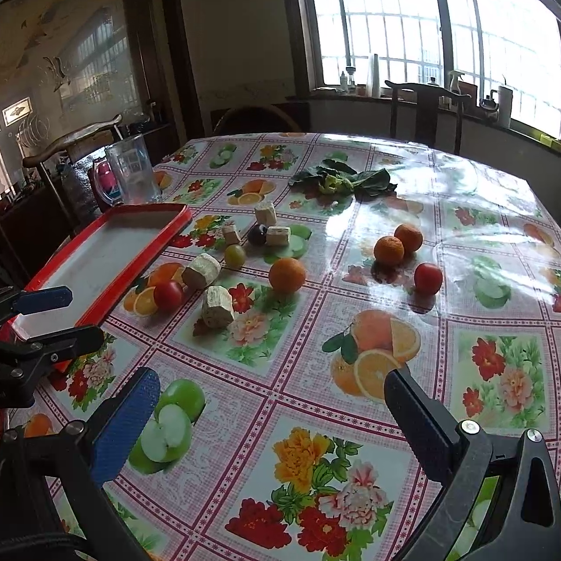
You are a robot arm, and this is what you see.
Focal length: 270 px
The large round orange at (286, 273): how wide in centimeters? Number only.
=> 4
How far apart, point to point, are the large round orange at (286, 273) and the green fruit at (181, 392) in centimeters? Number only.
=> 14
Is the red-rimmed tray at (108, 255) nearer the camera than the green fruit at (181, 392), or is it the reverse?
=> green fruit
